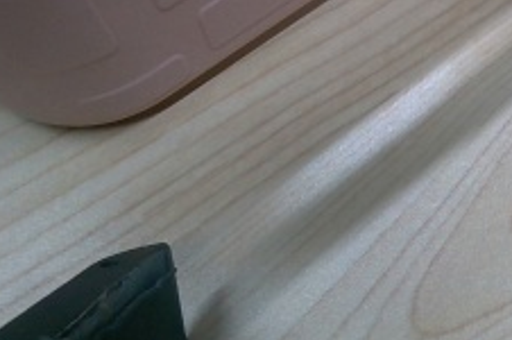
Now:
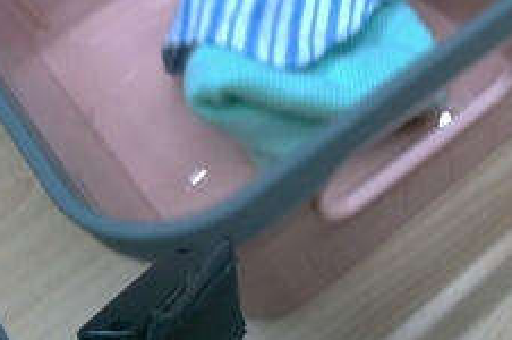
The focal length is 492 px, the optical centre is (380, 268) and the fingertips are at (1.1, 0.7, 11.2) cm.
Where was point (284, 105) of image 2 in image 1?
out of view
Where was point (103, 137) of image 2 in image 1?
out of view
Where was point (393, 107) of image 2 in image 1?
out of view
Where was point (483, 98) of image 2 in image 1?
out of view
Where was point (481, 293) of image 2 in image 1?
[469, 95]
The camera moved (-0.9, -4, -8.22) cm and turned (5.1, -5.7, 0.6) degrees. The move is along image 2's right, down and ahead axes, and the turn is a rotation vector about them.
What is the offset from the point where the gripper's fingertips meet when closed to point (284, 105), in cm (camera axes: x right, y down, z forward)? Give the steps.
Match in image 1: out of view, so can't triangulate
Depth by eye: about 19.5 cm
Right of the camera = (x - centre x) * depth / focal length = (284 - 380) * 19.5 / 492 = -3.8 cm
Down from the camera = (y - centre y) * depth / focal length = (105 - 268) * 19.5 / 492 = -6.5 cm
From the fingertips = (right, down, depth) - fingertips = (-3.8, -6.5, 19.5) - (1.1, 0.7, 11.2) = (-4.9, -7.2, 8.3) cm
Would the fingertips close on that exact spot? no
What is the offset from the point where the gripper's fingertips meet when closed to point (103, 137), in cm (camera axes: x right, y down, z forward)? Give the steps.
Match in image 1: out of view, so can't triangulate
Depth by eye: about 24.6 cm
Right of the camera: about -14.0 cm
Down from the camera: about -6.6 cm
From the fingertips = (right, down, depth) - fingertips = (-14.0, -6.6, 24.6) - (1.1, 0.7, 11.2) = (-15.1, -7.3, 13.4) cm
Would the fingertips close on that exact spot? no
